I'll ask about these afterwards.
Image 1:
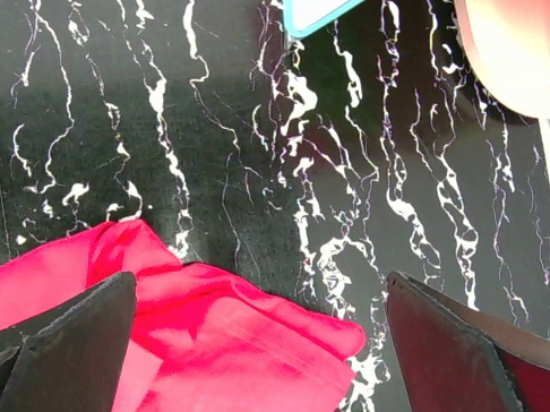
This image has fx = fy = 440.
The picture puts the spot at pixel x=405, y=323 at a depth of 131 millimeters.
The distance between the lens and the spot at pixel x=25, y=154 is 334 millimeters.
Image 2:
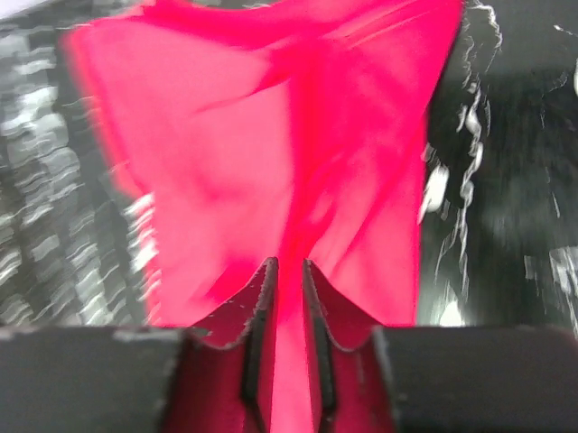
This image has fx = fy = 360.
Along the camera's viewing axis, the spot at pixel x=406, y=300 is 249 millimeters out.
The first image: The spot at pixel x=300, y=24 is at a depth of 381 millimeters.
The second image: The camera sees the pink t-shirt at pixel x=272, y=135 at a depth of 252 millimeters.
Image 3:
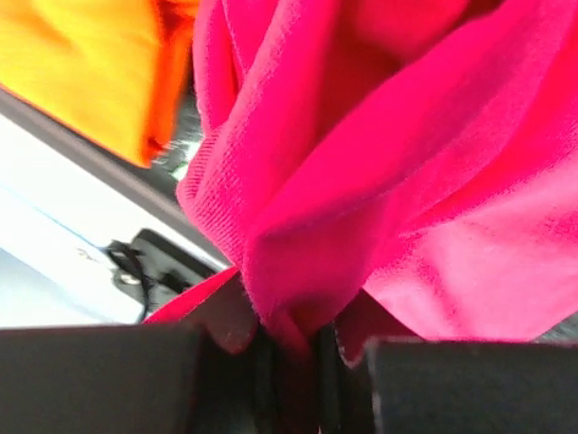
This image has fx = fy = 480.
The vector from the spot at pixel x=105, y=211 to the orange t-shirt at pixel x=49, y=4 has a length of 164 millimeters.
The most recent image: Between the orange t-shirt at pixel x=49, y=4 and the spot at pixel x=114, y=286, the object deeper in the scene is the spot at pixel x=114, y=286.
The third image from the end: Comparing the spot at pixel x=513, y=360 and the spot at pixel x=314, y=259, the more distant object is the spot at pixel x=314, y=259.
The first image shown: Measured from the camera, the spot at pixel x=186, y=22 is 380 millimeters away.
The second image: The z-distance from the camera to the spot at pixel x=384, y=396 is 33 millimeters.
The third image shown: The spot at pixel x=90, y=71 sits 204 millimeters from the camera.
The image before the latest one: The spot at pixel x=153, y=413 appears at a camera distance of 30 millimeters.
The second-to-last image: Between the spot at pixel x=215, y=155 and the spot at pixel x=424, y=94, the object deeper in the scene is the spot at pixel x=215, y=155.
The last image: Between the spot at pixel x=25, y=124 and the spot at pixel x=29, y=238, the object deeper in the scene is the spot at pixel x=29, y=238.
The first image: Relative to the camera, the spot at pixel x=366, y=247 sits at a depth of 406 millimeters.
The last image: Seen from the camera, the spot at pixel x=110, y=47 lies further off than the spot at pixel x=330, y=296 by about 107 millimeters.
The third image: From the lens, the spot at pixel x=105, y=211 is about 323 millimeters away.
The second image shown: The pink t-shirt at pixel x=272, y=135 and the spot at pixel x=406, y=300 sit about 151 millimeters from each other.
